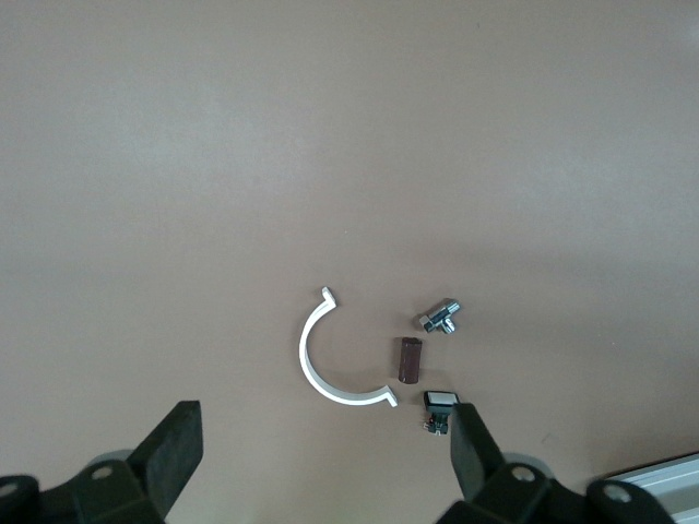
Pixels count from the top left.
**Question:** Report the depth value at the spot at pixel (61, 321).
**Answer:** Roughly 602 mm.

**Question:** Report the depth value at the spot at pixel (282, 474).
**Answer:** Roughly 648 mm.

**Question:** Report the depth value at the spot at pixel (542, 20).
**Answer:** Roughly 543 mm.

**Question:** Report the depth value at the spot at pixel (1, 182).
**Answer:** Roughly 569 mm.

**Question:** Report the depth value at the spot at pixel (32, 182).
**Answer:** Roughly 569 mm.

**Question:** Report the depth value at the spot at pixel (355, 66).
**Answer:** Roughly 549 mm.

